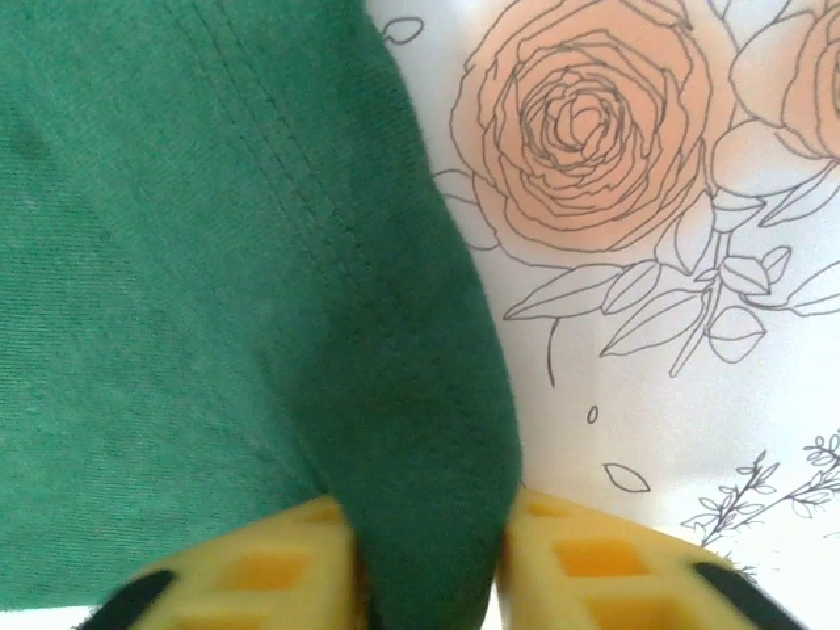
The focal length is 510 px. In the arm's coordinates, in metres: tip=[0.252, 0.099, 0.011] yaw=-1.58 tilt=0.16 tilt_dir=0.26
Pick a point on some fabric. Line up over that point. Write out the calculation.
Fabric: at (246, 324)
Where the gripper would land: (430, 509)
Gap right in the image ≈ -0.026 m
Gap up in the image ≈ 0.039 m
Image right, in the arm's axes = (cos(yaw), sin(yaw)) = (cos(-1.58), sin(-1.58)) = (-0.009, -1.000)
Image up, in the arm's axes = (-sin(yaw), cos(yaw)) = (1.000, -0.009)
Move = gap right × image right + gap up × image up = -0.026 × (-0.009, -1.000) + 0.039 × (1.000, -0.009) = (0.039, 0.026) m
New position = tip + move = (0.252, 0.099) + (0.039, 0.026) = (0.291, 0.125) m
Length of the move = √(0.039² + 0.026²) = 0.047 m
Lined up already (within 0.02 m)? 0.047 ≥ 0.02, so no
